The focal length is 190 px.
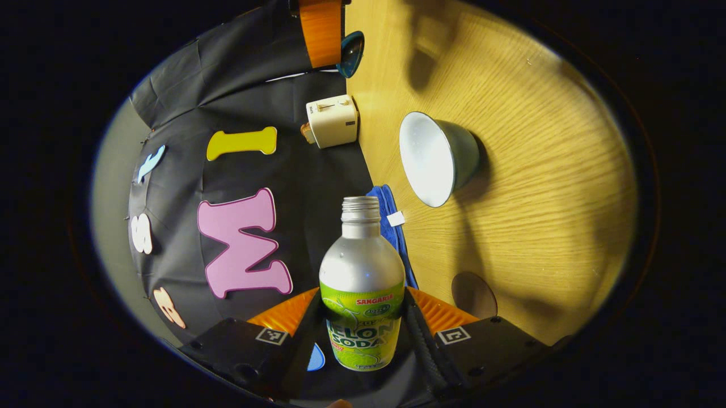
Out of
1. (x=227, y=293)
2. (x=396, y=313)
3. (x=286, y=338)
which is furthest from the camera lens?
(x=227, y=293)

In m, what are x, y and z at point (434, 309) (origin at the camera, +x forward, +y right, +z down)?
(0.090, 0.044, 0.071)

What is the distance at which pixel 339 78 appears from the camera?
0.48 m

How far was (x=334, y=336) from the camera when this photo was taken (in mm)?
104

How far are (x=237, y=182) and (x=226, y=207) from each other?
9.3cm

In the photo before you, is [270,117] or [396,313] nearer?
[396,313]

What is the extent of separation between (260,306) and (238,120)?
28.15 inches

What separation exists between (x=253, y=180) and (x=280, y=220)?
0.17 meters

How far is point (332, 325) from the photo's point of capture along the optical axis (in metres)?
0.10

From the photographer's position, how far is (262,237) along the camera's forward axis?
16.99 inches

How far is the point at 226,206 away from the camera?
44.4cm

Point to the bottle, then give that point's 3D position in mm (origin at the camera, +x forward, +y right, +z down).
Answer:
[362,294], at (93, 0, 56)

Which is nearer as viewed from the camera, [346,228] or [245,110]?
[346,228]

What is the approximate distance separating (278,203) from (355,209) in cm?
43.2

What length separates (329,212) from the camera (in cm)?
51.8

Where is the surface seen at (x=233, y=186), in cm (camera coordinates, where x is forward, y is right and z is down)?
(46.2, -40.5, -7.5)

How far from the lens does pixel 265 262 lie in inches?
16.40

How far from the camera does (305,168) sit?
537 millimetres
